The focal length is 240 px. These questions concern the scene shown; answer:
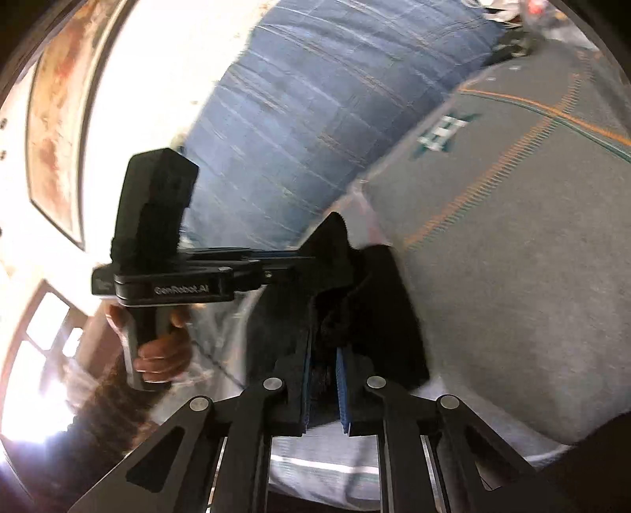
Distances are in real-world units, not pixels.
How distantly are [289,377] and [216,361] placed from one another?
2.031 feet

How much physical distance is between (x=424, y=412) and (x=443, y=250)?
13.4 cm

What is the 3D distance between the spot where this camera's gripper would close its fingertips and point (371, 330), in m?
0.041

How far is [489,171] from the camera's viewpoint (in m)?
0.151

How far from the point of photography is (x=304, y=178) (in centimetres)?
50.6

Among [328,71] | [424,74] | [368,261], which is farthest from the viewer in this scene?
[328,71]

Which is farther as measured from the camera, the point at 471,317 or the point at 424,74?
the point at 424,74

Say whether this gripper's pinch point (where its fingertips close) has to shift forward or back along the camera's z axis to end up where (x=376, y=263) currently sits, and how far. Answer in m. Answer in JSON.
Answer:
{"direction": "forward", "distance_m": 0.057}

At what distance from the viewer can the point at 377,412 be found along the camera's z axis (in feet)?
0.223

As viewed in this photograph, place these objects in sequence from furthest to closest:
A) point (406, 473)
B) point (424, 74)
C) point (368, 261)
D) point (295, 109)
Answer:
point (295, 109) > point (424, 74) > point (368, 261) > point (406, 473)

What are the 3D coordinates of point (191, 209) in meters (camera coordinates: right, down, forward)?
(-0.399, -0.192, 0.654)

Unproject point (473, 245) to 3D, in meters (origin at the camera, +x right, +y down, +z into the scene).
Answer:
(0.105, -0.019, 0.145)

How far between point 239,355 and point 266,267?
372mm

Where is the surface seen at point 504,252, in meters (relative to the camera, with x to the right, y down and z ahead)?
(0.115, -0.012, 0.122)

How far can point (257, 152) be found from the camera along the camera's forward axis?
50.4 cm

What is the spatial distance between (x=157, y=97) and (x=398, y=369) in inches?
43.31

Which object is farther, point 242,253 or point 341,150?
point 341,150

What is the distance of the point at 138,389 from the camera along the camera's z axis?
6.02 inches

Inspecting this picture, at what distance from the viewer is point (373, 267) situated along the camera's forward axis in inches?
7.32

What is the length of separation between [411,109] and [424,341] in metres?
0.432

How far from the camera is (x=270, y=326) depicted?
241 millimetres

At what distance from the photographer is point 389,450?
0.050m

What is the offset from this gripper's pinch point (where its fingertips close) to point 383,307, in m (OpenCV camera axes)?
(0.041, -0.012, 0.030)

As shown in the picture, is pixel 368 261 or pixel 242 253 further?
pixel 368 261

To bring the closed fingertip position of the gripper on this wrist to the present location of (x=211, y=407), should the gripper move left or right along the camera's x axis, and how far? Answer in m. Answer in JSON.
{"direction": "left", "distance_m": 0.037}

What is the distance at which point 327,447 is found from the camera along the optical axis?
0.174 m

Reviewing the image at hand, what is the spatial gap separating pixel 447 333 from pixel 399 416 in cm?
9.4
